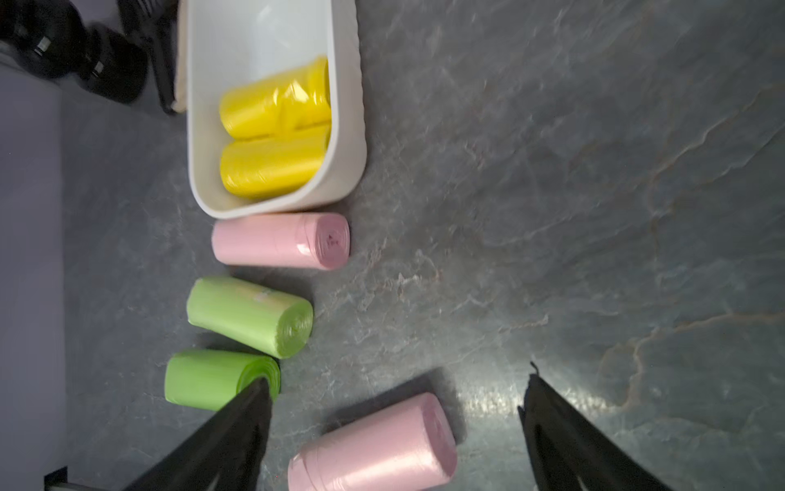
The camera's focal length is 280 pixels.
Prompt: How far does the hand need to go straight ahead to be even with the pink trash-bag roll @ [284, 239]?
Response: 137 mm.

Prompt: For alignment with the green roll @ [265, 318], is a left correction of the hand required? Write 1 for yes and 0 for no.
Response: 1

Prompt: Distance of the green roll @ [265, 318] from the lens?
Response: 233 mm.

Prompt: What's the vertical misalignment between the gripper heading and the white plastic storage box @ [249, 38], seen in the wrist cam?
Response: Up 140 mm.

Prompt: right of the claw: the pink trash-bag roll @ [284, 239]? Write 1 for yes and 0 for no.
Response: 0

